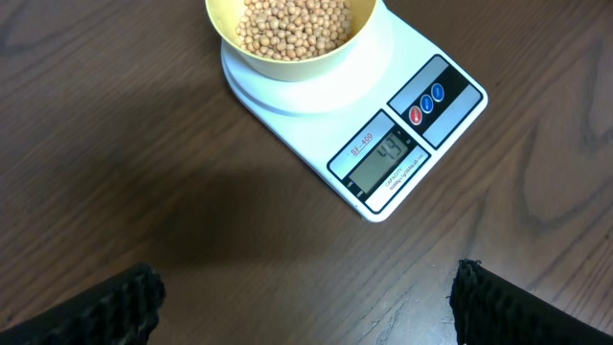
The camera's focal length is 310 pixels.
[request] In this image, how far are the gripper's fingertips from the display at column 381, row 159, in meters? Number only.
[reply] 0.167
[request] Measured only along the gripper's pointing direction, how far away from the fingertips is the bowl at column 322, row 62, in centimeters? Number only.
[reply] 14.3
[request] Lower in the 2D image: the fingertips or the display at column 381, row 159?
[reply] the fingertips
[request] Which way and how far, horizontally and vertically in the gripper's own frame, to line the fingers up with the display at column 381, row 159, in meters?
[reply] 0.057 to the right, then 0.026 down
